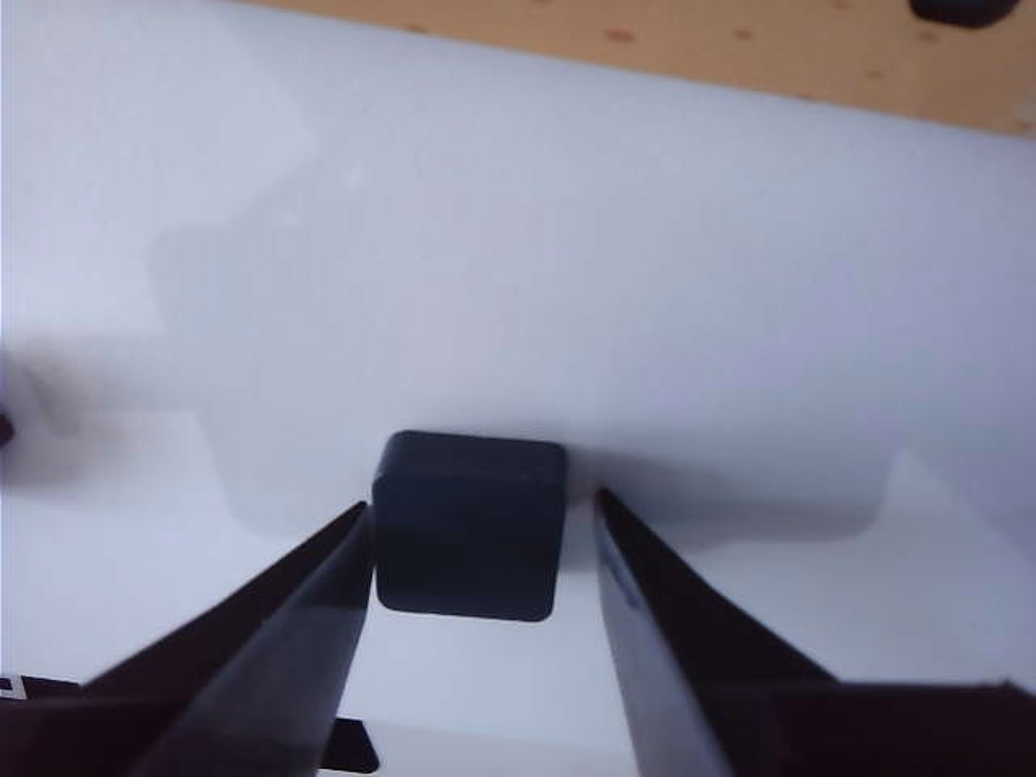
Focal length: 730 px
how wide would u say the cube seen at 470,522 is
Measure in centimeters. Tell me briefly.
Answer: Side to side, the width of the cube seen at 470,522 is about 3.0 cm.
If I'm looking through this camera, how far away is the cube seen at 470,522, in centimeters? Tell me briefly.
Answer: The cube seen at 470,522 appears at a camera distance of 11.4 cm.
